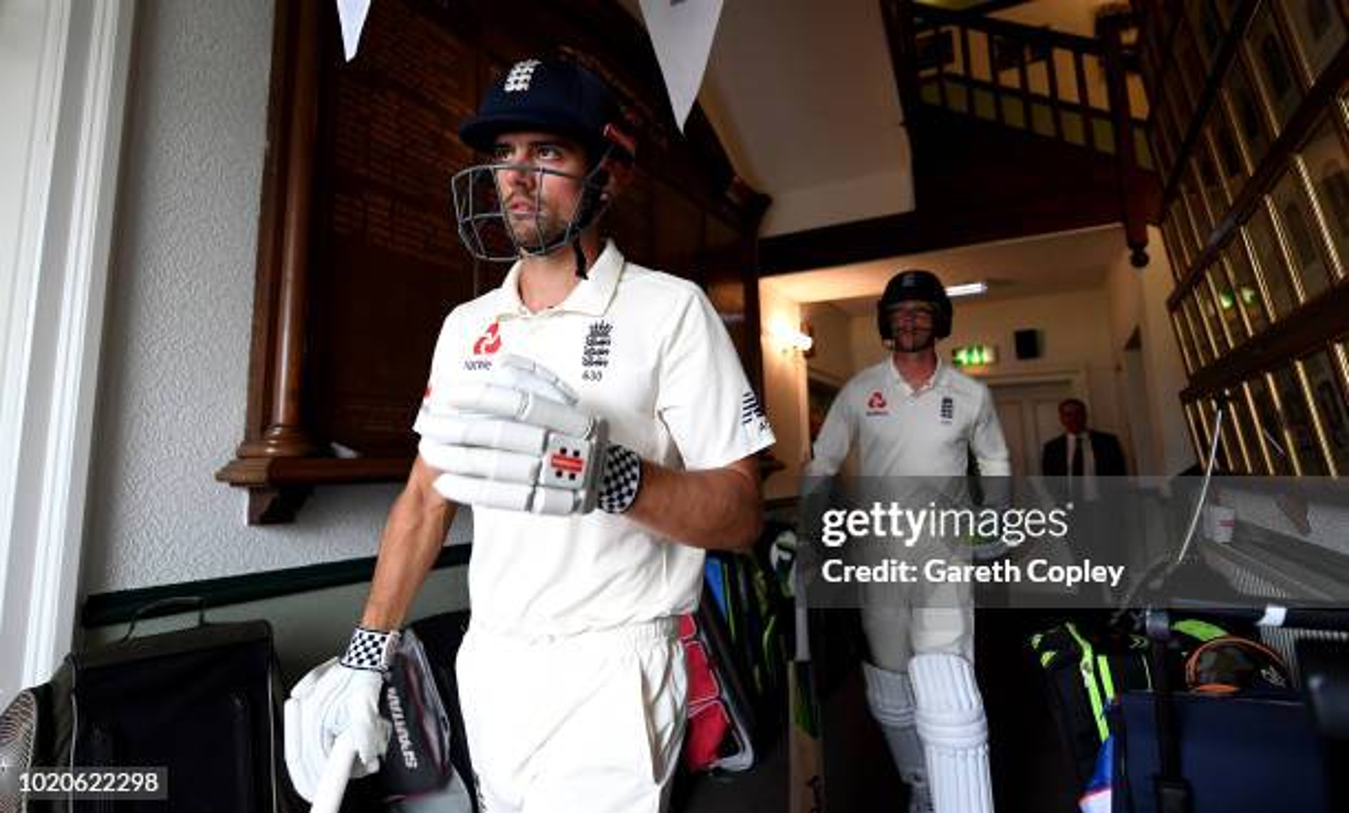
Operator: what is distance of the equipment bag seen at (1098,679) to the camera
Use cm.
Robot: The equipment bag seen at (1098,679) sits 147.6 cm from the camera.
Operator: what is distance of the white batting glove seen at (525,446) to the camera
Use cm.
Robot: The white batting glove seen at (525,446) sits 93.7 cm from the camera.
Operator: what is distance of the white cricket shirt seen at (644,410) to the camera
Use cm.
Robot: The white cricket shirt seen at (644,410) sits 122.9 cm from the camera.
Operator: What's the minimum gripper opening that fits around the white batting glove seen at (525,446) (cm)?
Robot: The width of the white batting glove seen at (525,446) is 17.4 cm.
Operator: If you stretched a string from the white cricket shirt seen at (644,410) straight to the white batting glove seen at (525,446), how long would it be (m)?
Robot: Measured point to point, the white cricket shirt seen at (644,410) and the white batting glove seen at (525,446) are 0.323 m apart.
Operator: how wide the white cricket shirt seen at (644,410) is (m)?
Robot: Width-wise, the white cricket shirt seen at (644,410) comes in at 0.548 m.
